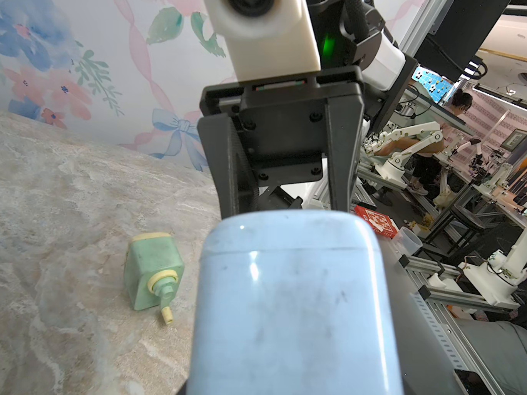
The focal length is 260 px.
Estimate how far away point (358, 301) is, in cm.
6.9
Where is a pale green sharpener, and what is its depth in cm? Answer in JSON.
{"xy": [153, 266], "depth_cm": 31.8}
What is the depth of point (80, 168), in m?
0.486
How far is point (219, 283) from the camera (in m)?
0.070
